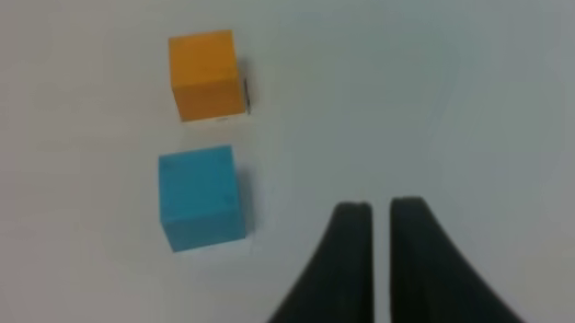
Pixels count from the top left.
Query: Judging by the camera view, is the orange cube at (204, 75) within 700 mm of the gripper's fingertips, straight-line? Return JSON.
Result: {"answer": true}
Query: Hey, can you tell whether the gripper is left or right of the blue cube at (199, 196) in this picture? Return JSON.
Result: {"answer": "right"}
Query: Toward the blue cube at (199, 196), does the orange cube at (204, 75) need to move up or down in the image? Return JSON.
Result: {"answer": "down"}
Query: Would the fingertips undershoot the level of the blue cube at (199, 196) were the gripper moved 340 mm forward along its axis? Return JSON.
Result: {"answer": false}
